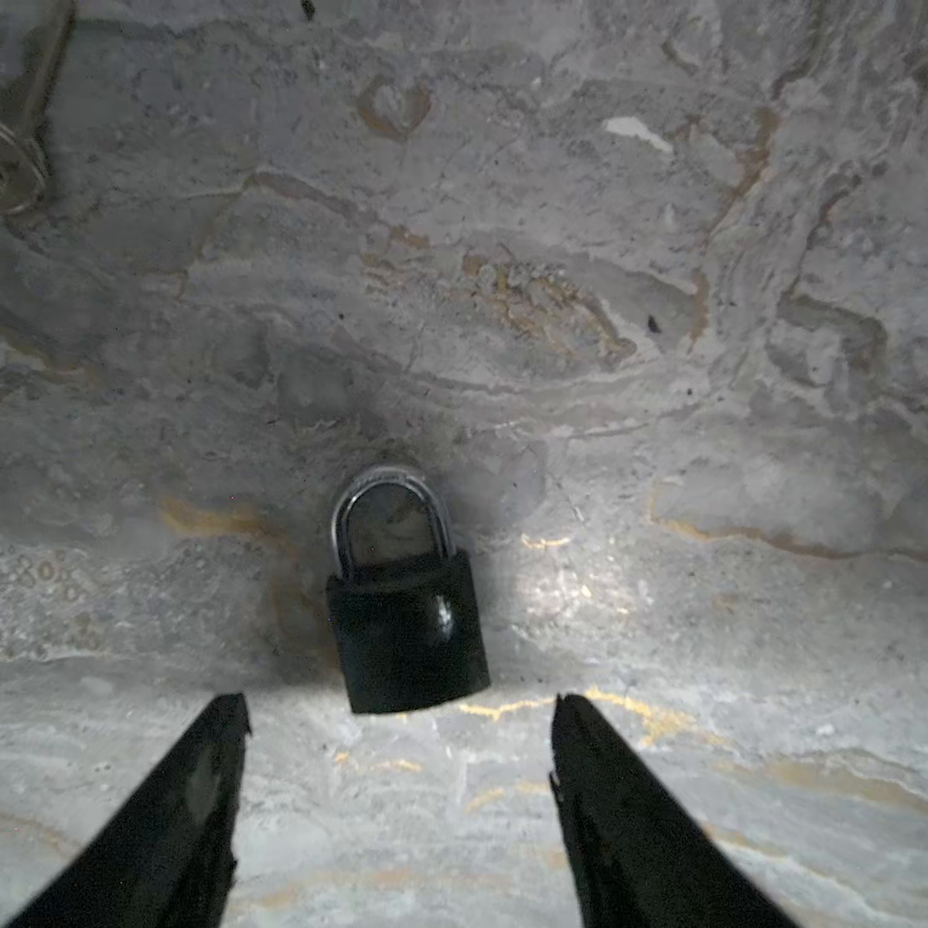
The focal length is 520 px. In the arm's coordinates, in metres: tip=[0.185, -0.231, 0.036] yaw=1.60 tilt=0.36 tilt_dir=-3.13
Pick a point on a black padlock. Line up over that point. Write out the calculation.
Black padlock: at (401, 607)
Going straight down, the gripper lands at: (397, 681)
Offset right in the picture ≈ 0.001 m
Offset up in the picture ≈ 0.015 m
Picture right, in the arm's axes = (cos(yaw), sin(yaw)) = (cos(1.60), sin(1.60)) = (-0.029, 1.000)
Picture up, in the arm's axes = (-sin(yaw), cos(yaw)) = (-1.000, -0.029)
Move = offset right × picture right + offset up × picture up = 0.001 × (-0.029, 1.000) + 0.015 × (-1.000, -0.029) = (-0.015, 0.001) m
Goal = tip + move = (0.185, -0.231) + (-0.015, 0.001) = (0.170, -0.230) m
Distance to move = √((-0.015)² + 0.001²) = 0.015 m
Already lined up (within 0.02 m)? 0.015 < 0.02, so yes
